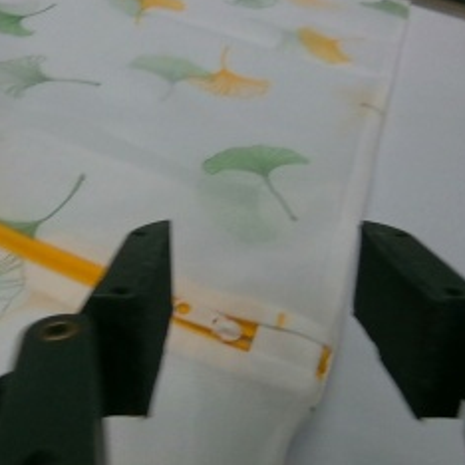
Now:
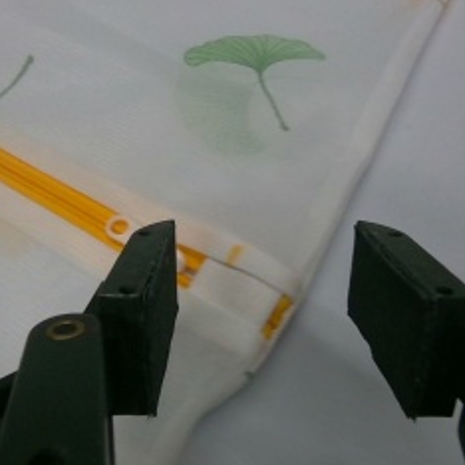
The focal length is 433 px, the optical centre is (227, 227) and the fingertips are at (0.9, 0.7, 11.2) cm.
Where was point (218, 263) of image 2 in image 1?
[269, 328]
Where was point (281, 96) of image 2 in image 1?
[285, 194]
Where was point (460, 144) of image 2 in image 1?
[416, 219]
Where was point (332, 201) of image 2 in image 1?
[340, 272]
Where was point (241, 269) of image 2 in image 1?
[288, 330]
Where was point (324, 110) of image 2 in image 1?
[318, 202]
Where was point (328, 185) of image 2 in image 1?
[335, 260]
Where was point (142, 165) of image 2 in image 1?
[187, 257]
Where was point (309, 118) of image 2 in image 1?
[308, 209]
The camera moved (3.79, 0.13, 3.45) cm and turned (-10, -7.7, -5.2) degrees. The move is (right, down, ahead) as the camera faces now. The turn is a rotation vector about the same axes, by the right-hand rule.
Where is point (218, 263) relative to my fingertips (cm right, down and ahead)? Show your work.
Match in image 1: (269, 328)
Lens distortion: small
With the camera's turn undone = (269, 328) rotated by (10, 7.7, 5.2) degrees = (321, 258)
Shift in x = 321 - 218 = 103 px
Pixels from centre = 321 - 227 = 94 px
Depth = (focal length × move right - pixels from centre × move ahead) / shift = (433 × 3.79 - 94 × 3.45) / 103 = (1641.07 - 324.3) / 103 = 1316.77 / 103 = 12.8 cm
Right of the camera = (x - centre x) × depth / focal length = (218 - 227) × 12.8 / 433 = -0.3 cm
Down from the camera = (y - centre y) × depth / focal length = (263 - 227) × 12.8 / 433 = 1.1 cm
From the fingertips = (right, down, depth) - fingertips = (-0.3, 1.1, 12.8) - (0.9, 0.7, 11.2) = (-1.2, 0.4, 1.6) cm
If I closed now, would that point be between the fingertips? maybe
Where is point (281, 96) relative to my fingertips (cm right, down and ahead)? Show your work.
Match in image 1: (285, 194)
Lens distortion: small
With the camera's turn undone = (285, 194) rotated by (10, 7.7, 5.2) degrees = (355, 123)
Shift in x = 355 - 281 = 74 px
Pixels from centre = 355 - 227 = 128 px
Depth = (focal length × move right - pixels from centre × move ahead) / shift = (433 × 3.79 - 128 × 3.45) / 74 = (1641.07 - 441.6) / 74 = 1199.47 / 74 = 16.2 cm
Right of the camera = (x - centre x) × depth / focal length = (281 - 227) × 16.2 / 433 = 2.0 cm
Down from the camera = (y - centre y) × depth / focal length = (96 - 227) × 16.2 / 433 = -4.9 cm
From the fingertips = (right, down, depth) - fingertips = (2.0, -4.9, 16.2) - (0.9, 0.7, 11.2) = (1.1, -5.6, 5.0) cm
If I closed now, would that point be between the fingertips? no
